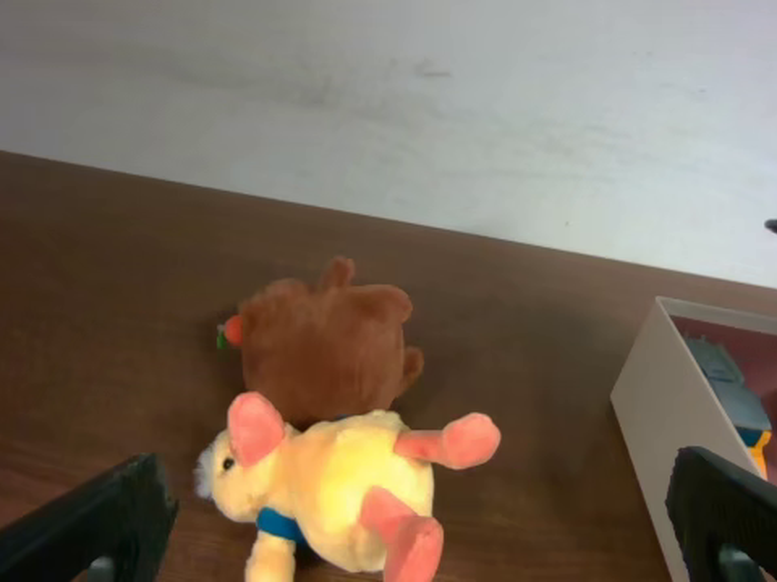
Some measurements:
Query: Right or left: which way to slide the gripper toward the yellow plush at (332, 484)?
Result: left
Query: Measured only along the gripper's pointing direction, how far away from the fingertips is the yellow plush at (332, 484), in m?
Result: 0.091
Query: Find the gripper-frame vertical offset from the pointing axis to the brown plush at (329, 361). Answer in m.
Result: down: 0.089
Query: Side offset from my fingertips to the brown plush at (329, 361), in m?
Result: left: 0.052
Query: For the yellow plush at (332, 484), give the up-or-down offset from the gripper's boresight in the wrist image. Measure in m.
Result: down: 0.096
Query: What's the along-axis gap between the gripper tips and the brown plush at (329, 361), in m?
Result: 0.172
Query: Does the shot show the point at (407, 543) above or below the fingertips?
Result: below
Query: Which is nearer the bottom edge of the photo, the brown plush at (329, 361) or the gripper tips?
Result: the gripper tips
